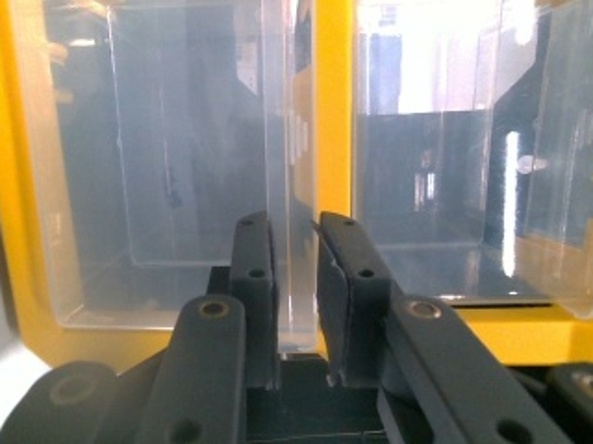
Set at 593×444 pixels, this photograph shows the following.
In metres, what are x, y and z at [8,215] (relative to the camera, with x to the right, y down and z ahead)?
(-0.090, -0.002, 0.118)

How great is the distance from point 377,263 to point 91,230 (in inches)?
4.43

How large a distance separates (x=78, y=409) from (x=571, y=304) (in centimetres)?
14.5

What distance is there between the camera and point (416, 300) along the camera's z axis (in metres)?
0.076

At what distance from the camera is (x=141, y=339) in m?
0.127

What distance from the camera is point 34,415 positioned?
1.88 inches

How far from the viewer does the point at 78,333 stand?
12.8 centimetres

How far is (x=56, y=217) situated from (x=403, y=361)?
116mm

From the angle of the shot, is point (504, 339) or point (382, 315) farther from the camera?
point (504, 339)

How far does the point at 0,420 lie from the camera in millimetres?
128

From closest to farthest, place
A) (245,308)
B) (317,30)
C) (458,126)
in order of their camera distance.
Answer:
(245,308)
(317,30)
(458,126)

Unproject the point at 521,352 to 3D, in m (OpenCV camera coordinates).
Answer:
(0.071, 0.041, 0.133)

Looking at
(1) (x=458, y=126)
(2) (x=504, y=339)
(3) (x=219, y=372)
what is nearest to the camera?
(3) (x=219, y=372)

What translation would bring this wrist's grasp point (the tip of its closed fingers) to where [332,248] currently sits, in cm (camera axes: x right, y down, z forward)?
(0.9, -0.1, -2.6)

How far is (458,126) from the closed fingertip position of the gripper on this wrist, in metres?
0.127

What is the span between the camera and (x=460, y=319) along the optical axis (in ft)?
0.233

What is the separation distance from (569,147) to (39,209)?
17.8 centimetres

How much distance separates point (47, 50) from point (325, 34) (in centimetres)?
8.7

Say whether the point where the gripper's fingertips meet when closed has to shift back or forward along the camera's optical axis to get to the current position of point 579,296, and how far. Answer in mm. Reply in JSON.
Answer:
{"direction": "forward", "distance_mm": 24}

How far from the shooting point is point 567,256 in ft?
0.476

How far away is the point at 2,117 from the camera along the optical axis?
0.111 metres

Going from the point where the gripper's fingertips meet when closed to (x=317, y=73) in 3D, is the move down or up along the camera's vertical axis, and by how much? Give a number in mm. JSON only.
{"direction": "up", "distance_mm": 43}

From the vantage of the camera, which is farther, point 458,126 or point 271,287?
point 458,126

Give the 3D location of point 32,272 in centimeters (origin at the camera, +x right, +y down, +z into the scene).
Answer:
(-8.5, 1.6, 12.2)

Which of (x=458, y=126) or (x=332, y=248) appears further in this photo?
(x=458, y=126)

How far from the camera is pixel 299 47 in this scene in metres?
0.096

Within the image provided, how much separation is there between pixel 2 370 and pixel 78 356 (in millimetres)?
28
